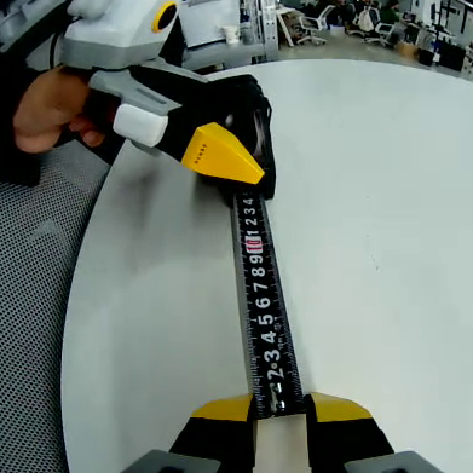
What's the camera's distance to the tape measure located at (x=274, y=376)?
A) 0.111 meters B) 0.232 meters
A)
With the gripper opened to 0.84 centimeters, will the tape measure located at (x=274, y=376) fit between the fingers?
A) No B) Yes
A)
